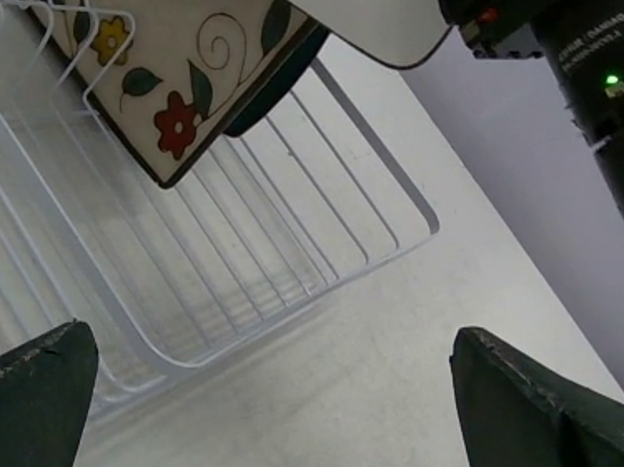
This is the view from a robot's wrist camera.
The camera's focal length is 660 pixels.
Between the spot at (515, 255) and the flower-patterned plate seen at (165, 29), the distance is 61.2 centimetres.
Measured from the camera, the flower-patterned plate seen at (165, 29) is 43.4 centimetres away.
Of the spot at (195, 137) and the spot at (503, 50), the shallower in depth is the spot at (503, 50).
Of the spot at (515, 255) and the spot at (490, 417), the camera is closer to the spot at (490, 417).
